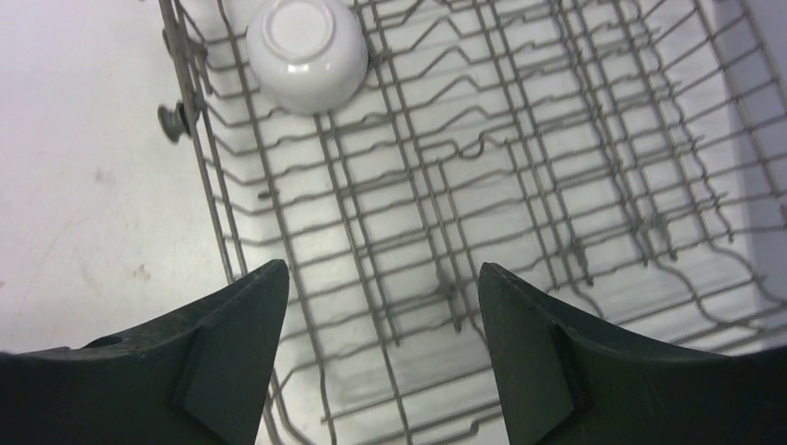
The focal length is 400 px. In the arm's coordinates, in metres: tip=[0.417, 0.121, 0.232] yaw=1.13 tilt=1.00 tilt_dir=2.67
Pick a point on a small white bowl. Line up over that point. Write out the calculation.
Small white bowl: pixel (304, 36)
Where the gripper would land: (375, 271)
Offset right in the picture ≈ -0.059 m
Offset up in the picture ≈ 0.191 m
Picture right, in the arm's axes = (cos(yaw), sin(yaw)) = (cos(1.13), sin(1.13)) = (0.427, 0.904)
Picture up, in the arm's axes = (-sin(yaw), cos(yaw)) = (-0.904, 0.427)
Move = offset right · picture right + offset up · picture up = -0.059 · (0.427, 0.904) + 0.191 · (-0.904, 0.427) = (-0.198, 0.028) m
Target = tip + move = (0.417, 0.121) + (-0.198, 0.028) = (0.219, 0.149) m
Length of the move = √((-0.198)² + 0.028²) = 0.200 m
Already lined up (within 0.02 m)? 0.200 ≥ 0.02, so no
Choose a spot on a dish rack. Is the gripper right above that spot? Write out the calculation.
Dish rack: pixel (550, 144)
Where the gripper would land: (375, 271)
Offset right in the picture ≈ 0.169 m
Offset up in the picture ≈ 0.123 m
Picture right, in the arm's axes = (cos(yaw), sin(yaw)) = (cos(1.13), sin(1.13)) = (0.427, 0.904)
Picture up, in the arm's axes = (-sin(yaw), cos(yaw)) = (-0.904, 0.427)
Move = offset right · picture right + offset up · picture up = 0.169 · (0.427, 0.904) + 0.123 · (-0.904, 0.427) = (-0.039, 0.205) m
Target = tip + move = (0.417, 0.121) + (-0.039, 0.205) = (0.378, 0.326) m
Length of the move = √((-0.039)² + 0.205²) = 0.209 m
Lined up (within 0.02 m)? 0.209 ≥ 0.02, so no
